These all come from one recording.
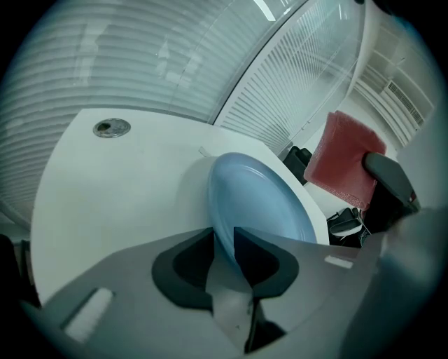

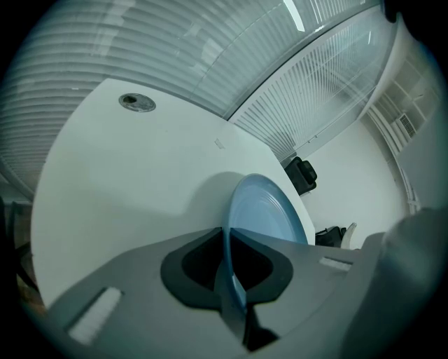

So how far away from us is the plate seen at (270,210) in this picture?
The plate seen at (270,210) has a depth from the camera of 19.9 cm.

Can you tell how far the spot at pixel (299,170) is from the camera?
The depth of the spot at pixel (299,170) is 128.1 cm.

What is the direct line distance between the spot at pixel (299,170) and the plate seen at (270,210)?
The actual distance between the spot at pixel (299,170) and the plate seen at (270,210) is close to 146.8 cm.

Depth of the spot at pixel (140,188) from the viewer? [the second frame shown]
The spot at pixel (140,188) lies at roughly 8.6 cm from the camera.

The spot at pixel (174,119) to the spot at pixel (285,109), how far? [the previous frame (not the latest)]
Taking depth into account, the spot at pixel (174,119) and the spot at pixel (285,109) are 64.2 cm apart.

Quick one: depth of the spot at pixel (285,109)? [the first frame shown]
The spot at pixel (285,109) has a depth from the camera of 52.4 cm.

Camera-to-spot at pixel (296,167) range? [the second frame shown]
The depth of the spot at pixel (296,167) is 130.2 cm.

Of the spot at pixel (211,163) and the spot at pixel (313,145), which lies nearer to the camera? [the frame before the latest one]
Of the spot at pixel (211,163) and the spot at pixel (313,145), nearest the camera position is the spot at pixel (211,163).

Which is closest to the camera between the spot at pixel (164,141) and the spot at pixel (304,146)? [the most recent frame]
Between the spot at pixel (164,141) and the spot at pixel (304,146), the one closer to the camera is the spot at pixel (164,141).

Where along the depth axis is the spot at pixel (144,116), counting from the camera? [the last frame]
The range from the camera to the spot at pixel (144,116) is 12.7 cm.

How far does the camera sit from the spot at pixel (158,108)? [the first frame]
The spot at pixel (158,108) is at a depth of 23.8 cm.

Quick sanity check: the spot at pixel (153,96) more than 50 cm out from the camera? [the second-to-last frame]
Nope.

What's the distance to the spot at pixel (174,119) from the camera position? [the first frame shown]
The camera's distance to the spot at pixel (174,119) comes out to 23.7 cm.

